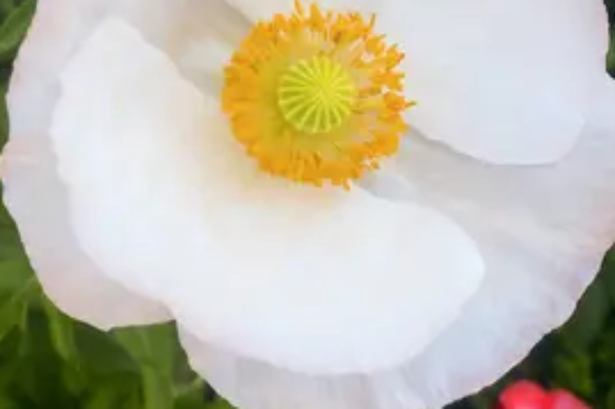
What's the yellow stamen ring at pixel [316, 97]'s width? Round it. 2 centimetres
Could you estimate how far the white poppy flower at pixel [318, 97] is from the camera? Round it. 26 centimetres
